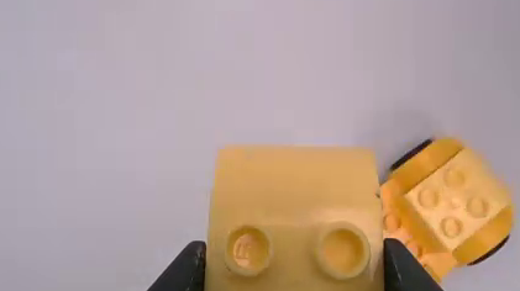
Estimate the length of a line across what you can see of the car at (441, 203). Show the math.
Real size: about 5.9 cm
Endpoints: (401, 158), (488, 256)
Apparent size = sqrt((488 - 401)^2 + (256 - 158)^2) = 131 px
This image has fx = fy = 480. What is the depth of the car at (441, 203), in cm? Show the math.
Depth = focal length * real size / apparent size = 480 * 5.9 / 131 = 21.6 cm
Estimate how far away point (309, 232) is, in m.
0.083
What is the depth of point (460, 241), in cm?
21.4
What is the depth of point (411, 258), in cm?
8.2
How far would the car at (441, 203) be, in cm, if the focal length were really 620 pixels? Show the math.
Depth = focal length * real size / apparent size = 620 * 5.9 / 131 = 27.9 cm
